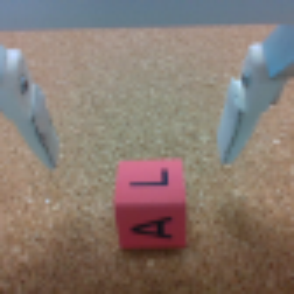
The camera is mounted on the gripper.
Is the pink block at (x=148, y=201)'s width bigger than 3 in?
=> No.
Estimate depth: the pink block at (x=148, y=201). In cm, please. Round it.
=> 18
